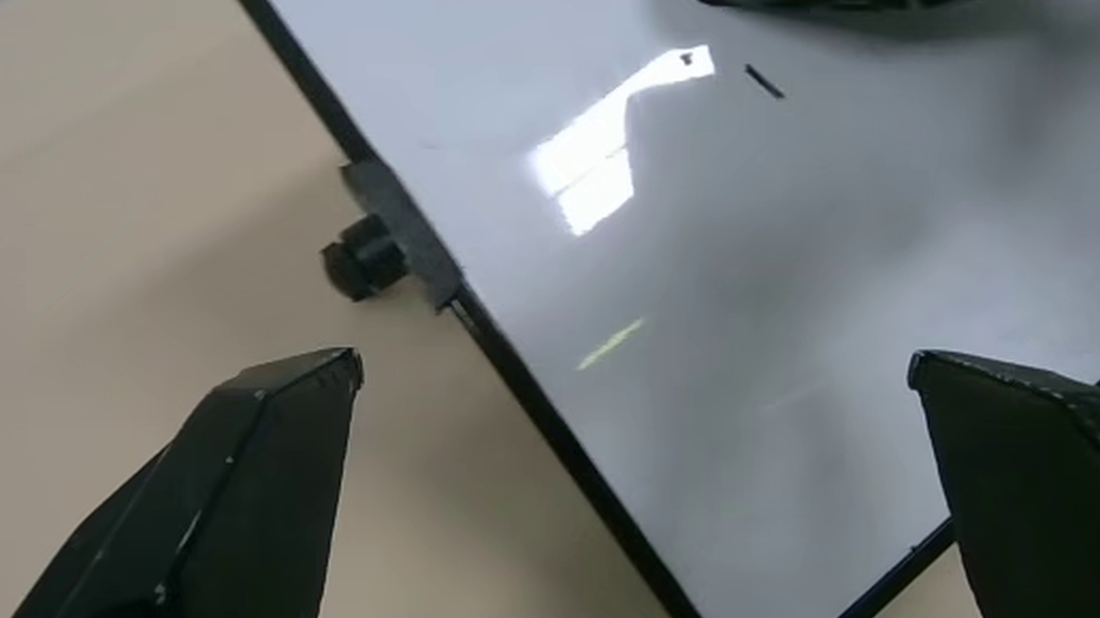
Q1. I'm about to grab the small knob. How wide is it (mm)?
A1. 13

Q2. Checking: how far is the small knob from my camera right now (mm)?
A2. 146

